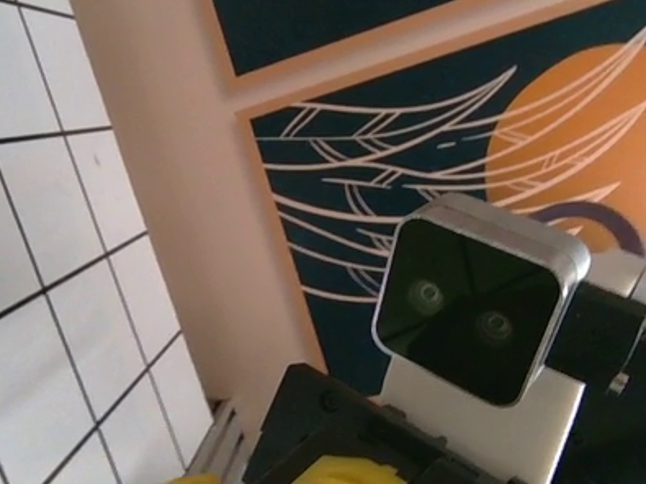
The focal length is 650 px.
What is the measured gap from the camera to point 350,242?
64.8 centimetres

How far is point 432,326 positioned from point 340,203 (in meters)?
0.479

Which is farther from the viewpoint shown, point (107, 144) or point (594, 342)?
point (107, 144)

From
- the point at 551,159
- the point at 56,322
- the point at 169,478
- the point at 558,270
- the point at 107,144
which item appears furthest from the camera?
the point at 551,159

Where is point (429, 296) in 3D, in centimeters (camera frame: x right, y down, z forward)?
(2.6, 1.4, 16.5)

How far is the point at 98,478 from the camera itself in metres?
0.411

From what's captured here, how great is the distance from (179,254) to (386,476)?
520mm

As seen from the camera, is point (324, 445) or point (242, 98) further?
point (242, 98)

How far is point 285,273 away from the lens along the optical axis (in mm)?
658

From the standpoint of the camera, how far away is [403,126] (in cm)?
62.1

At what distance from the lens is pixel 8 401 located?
0.344 m

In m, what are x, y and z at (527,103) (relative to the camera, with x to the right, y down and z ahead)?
(0.181, -0.123, 0.606)

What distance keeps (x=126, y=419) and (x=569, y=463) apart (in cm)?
33.6

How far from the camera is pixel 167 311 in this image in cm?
59.1

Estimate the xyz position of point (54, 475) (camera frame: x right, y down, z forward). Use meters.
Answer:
(-0.160, 0.140, 0.366)

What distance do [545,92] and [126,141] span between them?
39.0 cm

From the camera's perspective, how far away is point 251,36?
0.615 m

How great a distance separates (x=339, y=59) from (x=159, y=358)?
319mm

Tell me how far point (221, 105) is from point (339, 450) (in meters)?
0.513

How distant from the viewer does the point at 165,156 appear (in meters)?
0.631

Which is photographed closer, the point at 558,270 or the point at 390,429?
the point at 558,270

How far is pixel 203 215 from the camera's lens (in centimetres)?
64.3

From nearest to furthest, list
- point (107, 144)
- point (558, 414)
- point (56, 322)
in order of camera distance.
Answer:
point (558, 414) → point (56, 322) → point (107, 144)
